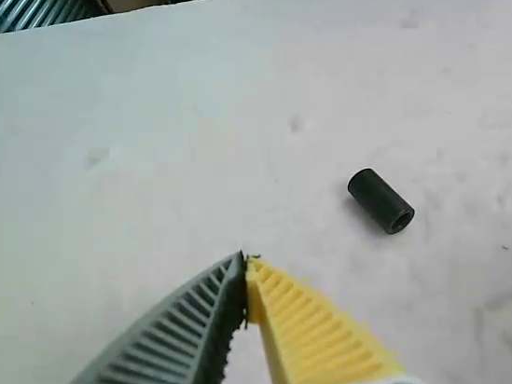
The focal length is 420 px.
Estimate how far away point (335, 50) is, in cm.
32.6
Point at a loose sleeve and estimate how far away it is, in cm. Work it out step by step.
Pixel: (381, 200)
Endpoints: (353, 175), (405, 227)
Size in pixels = √((405 − 353)² + (227 − 175)²) = 74 px
True size ≈ 3.7 cm
Depth = focal length × true size / size in pixels = 420 × 3.7 / 74 = 21.0 cm
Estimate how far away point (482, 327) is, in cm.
18.1
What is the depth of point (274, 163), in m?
0.261
